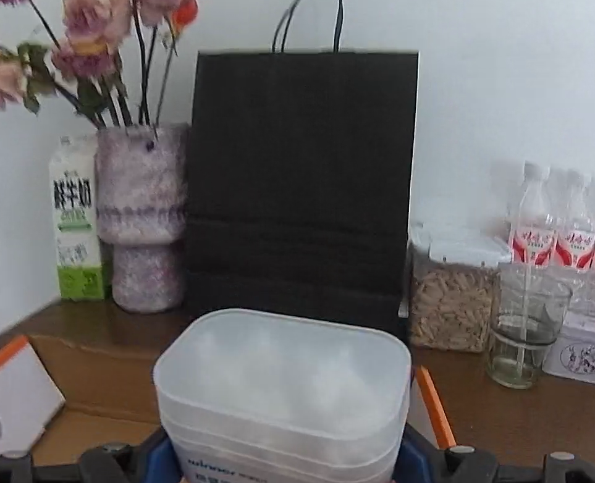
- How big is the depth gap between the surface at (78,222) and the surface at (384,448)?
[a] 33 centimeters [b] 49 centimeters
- [b]
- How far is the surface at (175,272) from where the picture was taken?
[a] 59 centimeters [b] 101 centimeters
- [a]
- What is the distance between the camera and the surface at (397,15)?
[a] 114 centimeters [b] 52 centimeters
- [b]
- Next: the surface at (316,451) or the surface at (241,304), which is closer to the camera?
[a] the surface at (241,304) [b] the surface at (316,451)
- [b]
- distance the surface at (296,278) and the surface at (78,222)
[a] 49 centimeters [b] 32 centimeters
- [b]
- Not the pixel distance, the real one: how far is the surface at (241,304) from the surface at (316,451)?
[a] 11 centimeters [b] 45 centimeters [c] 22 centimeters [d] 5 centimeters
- [b]
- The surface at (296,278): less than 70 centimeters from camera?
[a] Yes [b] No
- [a]
